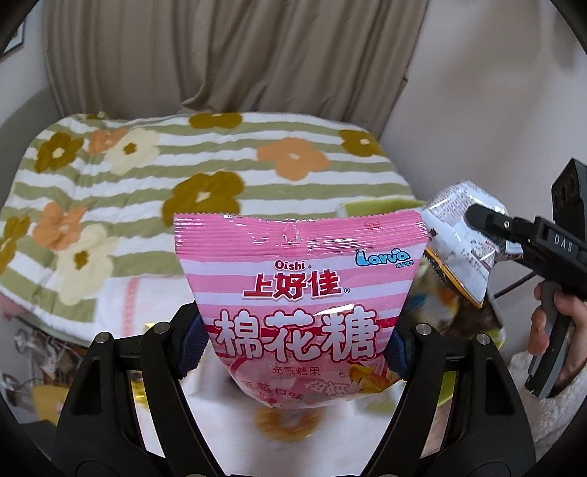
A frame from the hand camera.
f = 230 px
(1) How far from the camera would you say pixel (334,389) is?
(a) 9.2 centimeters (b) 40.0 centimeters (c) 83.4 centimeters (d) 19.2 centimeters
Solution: (a)
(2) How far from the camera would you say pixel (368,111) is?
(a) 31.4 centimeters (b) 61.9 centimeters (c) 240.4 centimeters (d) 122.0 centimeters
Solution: (d)
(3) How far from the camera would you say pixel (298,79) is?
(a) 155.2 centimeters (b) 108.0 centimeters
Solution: (b)
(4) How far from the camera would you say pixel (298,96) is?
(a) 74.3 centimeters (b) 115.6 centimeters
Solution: (b)
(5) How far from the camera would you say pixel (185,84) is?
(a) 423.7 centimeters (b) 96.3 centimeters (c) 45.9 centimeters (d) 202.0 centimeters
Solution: (b)
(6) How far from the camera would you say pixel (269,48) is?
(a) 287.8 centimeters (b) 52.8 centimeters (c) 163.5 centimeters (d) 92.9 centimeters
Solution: (d)
